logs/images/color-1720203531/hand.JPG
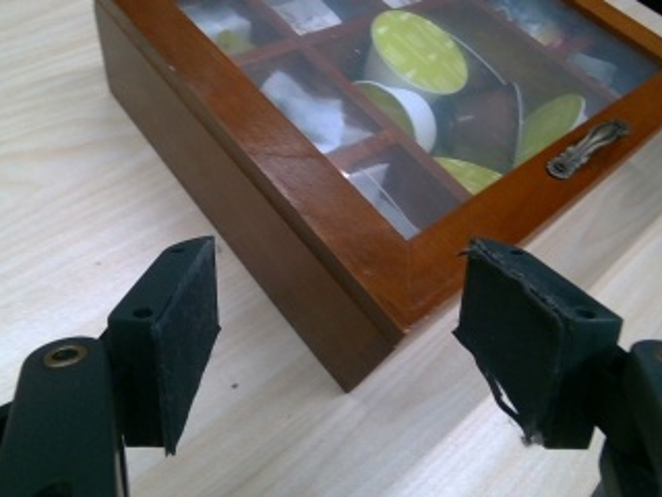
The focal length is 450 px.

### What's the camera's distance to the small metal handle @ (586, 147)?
About 7.2 inches.

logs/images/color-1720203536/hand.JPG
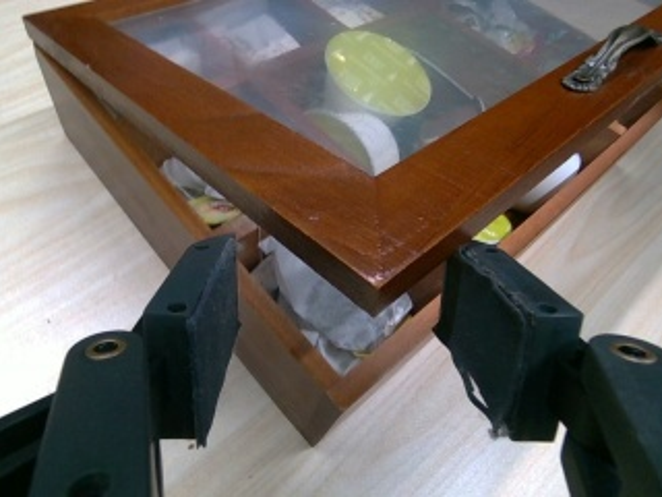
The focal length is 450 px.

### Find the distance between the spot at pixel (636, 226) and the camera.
About 10.2 inches.

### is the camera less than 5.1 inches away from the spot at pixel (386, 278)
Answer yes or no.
Yes.

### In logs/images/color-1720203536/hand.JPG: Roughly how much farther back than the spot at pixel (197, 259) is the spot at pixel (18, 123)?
About 5.1 inches.

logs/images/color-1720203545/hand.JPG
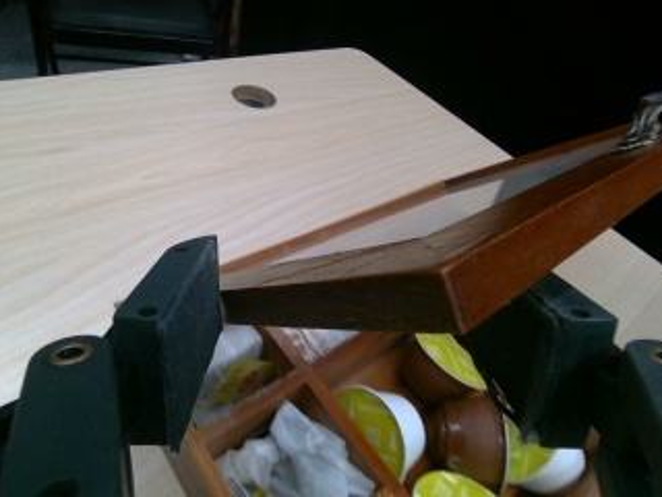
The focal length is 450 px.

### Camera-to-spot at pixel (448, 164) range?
About 20.1 inches.

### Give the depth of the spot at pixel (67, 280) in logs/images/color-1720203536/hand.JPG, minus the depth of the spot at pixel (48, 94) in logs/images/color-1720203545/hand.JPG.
-8.4 inches.

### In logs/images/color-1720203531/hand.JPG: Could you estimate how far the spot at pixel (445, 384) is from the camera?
About 7.3 inches.

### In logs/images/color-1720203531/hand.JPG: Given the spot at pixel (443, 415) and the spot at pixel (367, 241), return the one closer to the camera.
The spot at pixel (367, 241).

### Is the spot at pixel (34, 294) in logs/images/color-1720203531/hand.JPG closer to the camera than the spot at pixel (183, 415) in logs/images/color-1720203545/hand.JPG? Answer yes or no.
No.

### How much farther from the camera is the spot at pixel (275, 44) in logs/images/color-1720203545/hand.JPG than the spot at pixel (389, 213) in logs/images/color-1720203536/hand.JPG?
49.7 inches.

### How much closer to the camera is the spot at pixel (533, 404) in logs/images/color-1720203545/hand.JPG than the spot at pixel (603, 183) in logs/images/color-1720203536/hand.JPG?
7.9 inches.

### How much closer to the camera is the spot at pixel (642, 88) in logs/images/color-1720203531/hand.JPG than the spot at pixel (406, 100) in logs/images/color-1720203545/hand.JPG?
14.5 inches.

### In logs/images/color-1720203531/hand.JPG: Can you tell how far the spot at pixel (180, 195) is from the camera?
About 8.0 inches.

